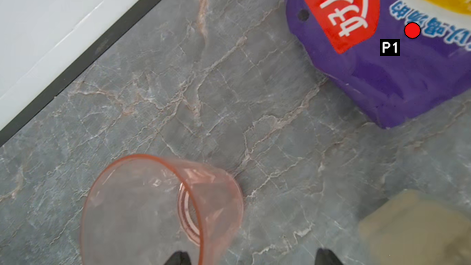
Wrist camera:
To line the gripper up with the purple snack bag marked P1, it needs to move 10 cm to the right.
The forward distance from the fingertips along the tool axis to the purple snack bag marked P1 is 9 cm.
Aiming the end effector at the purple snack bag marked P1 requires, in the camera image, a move up.
